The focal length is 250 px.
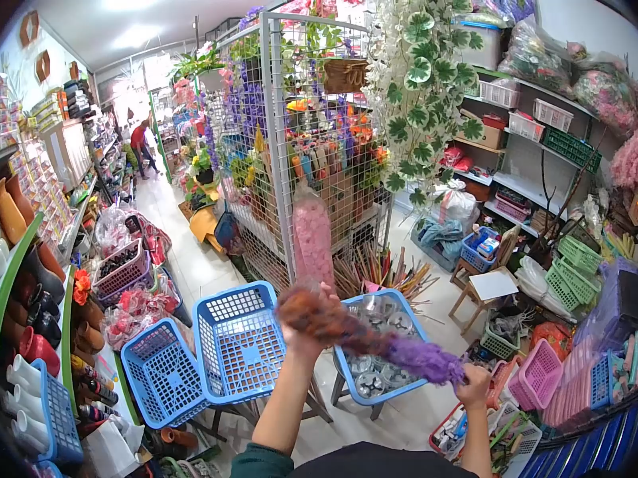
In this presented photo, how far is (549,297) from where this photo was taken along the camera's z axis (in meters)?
1.061

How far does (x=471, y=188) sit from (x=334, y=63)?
1942 mm

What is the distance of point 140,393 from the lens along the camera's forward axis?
0.587 m

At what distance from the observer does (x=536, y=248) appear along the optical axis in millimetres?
1477

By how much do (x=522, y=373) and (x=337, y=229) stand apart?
1304mm

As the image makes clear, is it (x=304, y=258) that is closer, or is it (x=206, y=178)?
(x=304, y=258)

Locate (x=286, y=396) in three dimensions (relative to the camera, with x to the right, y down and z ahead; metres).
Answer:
(-0.056, 0.266, 0.348)

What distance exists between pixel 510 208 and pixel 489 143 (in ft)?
2.239

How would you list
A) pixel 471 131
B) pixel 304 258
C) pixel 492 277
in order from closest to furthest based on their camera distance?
pixel 471 131 < pixel 304 258 < pixel 492 277

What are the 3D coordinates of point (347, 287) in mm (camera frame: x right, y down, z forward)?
(153, 257, 1276)

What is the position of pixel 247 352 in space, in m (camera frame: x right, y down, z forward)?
(-0.257, 0.409, 0.785)

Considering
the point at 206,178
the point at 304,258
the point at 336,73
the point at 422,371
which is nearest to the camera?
the point at 422,371

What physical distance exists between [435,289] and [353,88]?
1.800 m

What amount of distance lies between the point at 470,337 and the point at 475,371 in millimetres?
1486

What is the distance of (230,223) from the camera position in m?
1.696

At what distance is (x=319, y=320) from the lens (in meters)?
0.324

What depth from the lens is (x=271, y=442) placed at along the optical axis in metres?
0.312

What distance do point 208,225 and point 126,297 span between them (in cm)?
135.5

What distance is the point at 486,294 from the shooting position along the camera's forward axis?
1262mm

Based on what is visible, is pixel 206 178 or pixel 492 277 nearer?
pixel 492 277

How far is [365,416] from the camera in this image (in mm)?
1138

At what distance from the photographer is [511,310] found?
1.260 metres

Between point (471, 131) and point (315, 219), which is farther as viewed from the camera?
point (315, 219)
